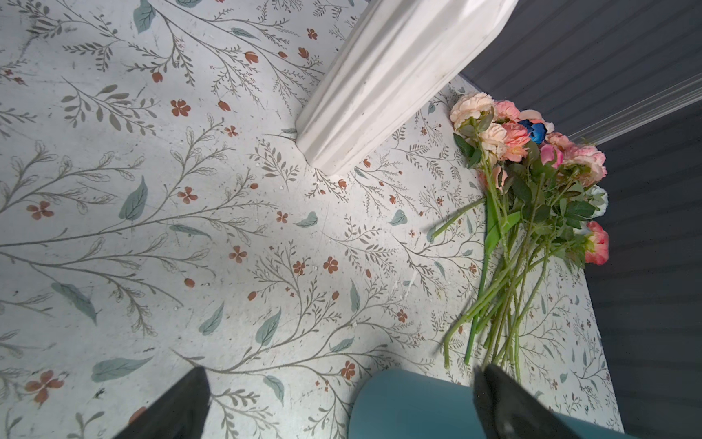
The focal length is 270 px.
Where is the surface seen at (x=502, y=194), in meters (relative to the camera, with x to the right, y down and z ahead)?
(0.257, -0.040, 0.476)

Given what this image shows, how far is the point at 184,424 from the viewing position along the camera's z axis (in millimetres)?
77

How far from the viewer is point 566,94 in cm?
66.2

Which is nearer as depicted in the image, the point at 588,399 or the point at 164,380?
the point at 164,380

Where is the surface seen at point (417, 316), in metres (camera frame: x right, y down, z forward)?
(0.079, 0.109, 0.331)

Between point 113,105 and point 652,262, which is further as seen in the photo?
point 652,262

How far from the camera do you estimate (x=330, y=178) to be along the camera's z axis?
319mm

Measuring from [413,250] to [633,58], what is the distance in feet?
2.096

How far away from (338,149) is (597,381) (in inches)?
25.43

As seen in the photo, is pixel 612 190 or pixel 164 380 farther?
pixel 612 190

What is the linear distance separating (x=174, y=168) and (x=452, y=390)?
28.0 cm

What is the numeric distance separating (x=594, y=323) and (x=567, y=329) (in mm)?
129

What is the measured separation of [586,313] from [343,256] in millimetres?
595

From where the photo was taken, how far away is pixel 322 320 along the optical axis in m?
0.264

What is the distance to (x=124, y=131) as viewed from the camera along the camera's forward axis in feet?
0.714

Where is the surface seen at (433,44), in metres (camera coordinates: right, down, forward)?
(0.052, -0.104, 0.178)

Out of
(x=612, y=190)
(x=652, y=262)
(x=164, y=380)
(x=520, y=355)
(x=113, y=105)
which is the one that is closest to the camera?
(x=164, y=380)

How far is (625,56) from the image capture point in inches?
22.69

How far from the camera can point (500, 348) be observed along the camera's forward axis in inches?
15.62

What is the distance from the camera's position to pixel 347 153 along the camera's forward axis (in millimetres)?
279

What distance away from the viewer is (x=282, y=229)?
0.268 metres

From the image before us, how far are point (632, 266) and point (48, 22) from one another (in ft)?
3.214

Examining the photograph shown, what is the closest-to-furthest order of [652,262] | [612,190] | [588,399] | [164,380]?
1. [164,380]
2. [588,399]
3. [652,262]
4. [612,190]
